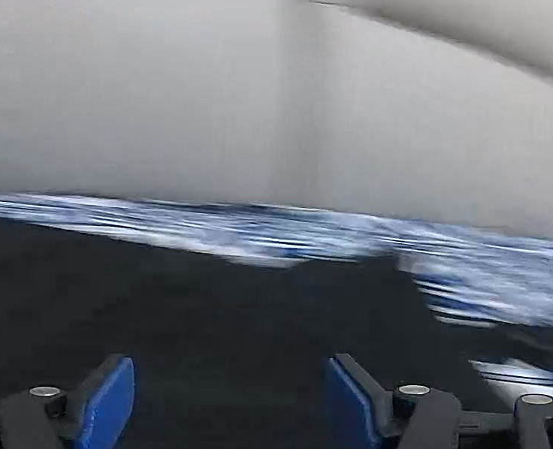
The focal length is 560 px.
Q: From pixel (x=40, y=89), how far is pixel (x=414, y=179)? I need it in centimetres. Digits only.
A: 42.8
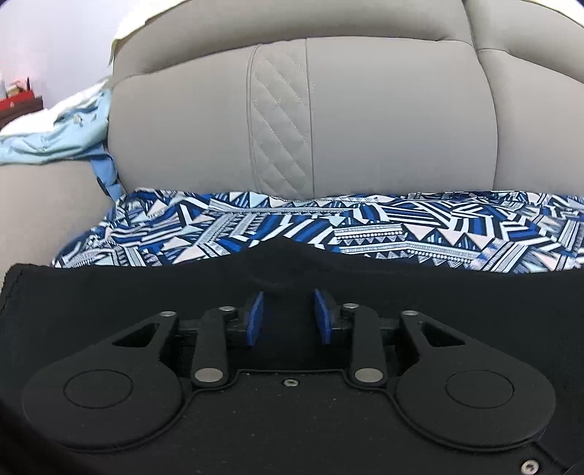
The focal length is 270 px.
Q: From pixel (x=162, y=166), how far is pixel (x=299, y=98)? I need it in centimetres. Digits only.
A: 23.8
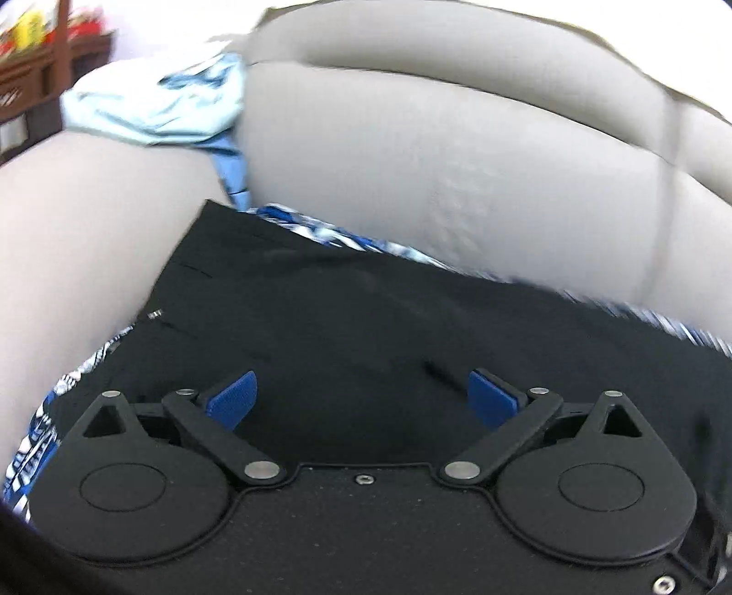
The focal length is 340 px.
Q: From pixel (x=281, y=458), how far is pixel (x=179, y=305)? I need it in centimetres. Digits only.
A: 17.4
